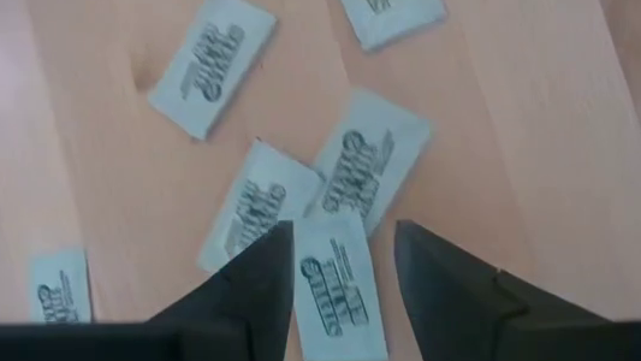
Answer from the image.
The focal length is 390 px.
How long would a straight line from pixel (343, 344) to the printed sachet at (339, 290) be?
Around 0.9 in
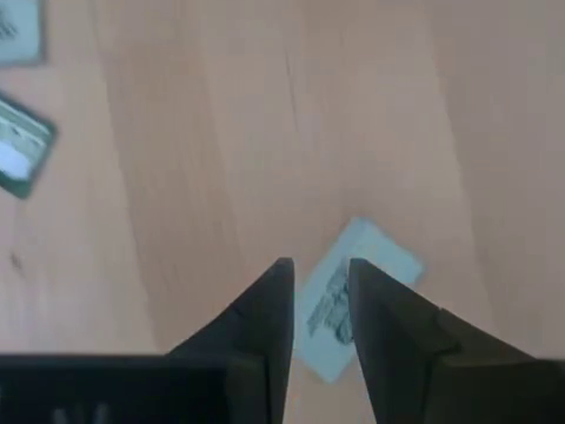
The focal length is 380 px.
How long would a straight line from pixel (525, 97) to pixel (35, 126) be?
Around 8.4 in
